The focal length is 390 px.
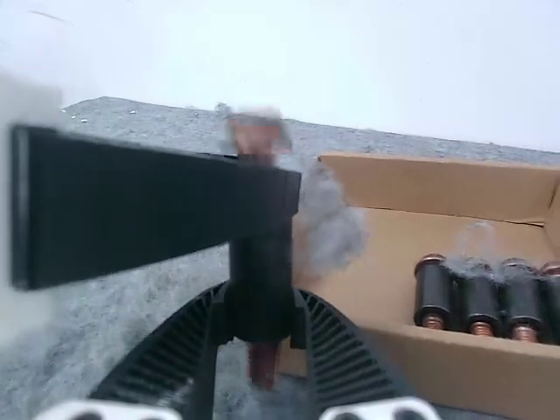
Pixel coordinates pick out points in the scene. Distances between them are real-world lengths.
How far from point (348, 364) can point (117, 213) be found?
5.7 centimetres

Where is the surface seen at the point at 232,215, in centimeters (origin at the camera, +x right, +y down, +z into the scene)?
(-1.3, 0.1, 8.8)

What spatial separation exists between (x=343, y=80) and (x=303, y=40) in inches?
2.40

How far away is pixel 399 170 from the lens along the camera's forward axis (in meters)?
0.260

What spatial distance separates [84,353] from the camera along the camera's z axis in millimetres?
191

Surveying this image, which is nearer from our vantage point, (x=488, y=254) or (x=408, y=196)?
(x=488, y=254)

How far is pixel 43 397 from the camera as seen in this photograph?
0.560 feet

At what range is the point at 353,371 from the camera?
0.084 meters

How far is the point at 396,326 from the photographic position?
0.144 meters

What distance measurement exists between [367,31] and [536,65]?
0.154 meters

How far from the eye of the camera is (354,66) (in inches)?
16.25

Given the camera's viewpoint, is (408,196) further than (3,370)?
Yes

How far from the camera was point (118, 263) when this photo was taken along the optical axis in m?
0.062

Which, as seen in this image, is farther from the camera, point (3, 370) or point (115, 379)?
point (3, 370)

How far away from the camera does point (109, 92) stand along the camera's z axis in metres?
0.602

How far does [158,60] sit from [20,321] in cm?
41.2

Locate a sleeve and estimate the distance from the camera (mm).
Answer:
[259,298], 108 mm

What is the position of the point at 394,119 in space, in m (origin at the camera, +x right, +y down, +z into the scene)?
(0.112, -0.097, 0.420)
